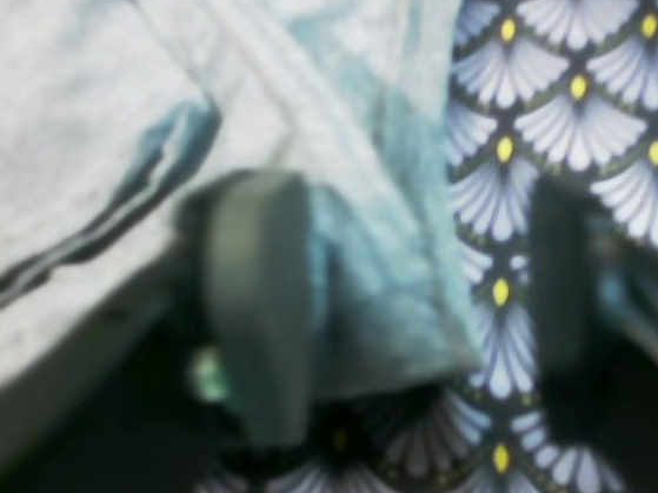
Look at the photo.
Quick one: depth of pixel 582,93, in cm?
16.2 cm.

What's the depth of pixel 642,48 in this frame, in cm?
16.1 cm.

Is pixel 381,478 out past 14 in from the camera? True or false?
False.

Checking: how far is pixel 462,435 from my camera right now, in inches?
5.6 in.

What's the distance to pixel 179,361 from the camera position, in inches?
3.5 in.

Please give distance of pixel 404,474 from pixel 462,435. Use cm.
1.6 cm.

